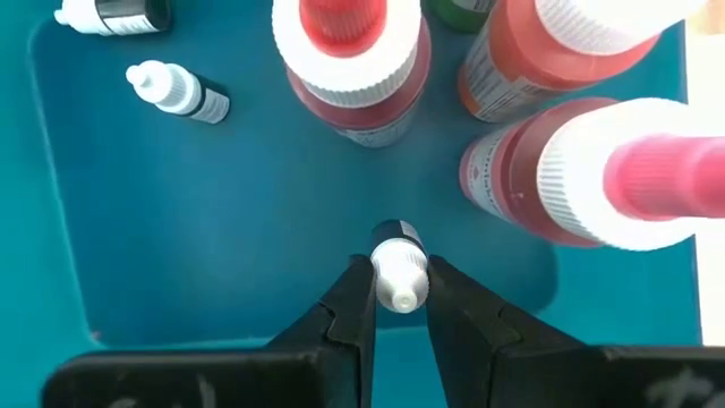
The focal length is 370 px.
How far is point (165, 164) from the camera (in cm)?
17.7
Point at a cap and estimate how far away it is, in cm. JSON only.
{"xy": [600, 27], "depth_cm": 6.5}
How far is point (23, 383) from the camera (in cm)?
15.8
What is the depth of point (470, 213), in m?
0.16
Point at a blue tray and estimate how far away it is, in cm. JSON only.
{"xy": [185, 224], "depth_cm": 17.9}
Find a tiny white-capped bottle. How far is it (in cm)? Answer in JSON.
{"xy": [179, 91], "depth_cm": 13.3}
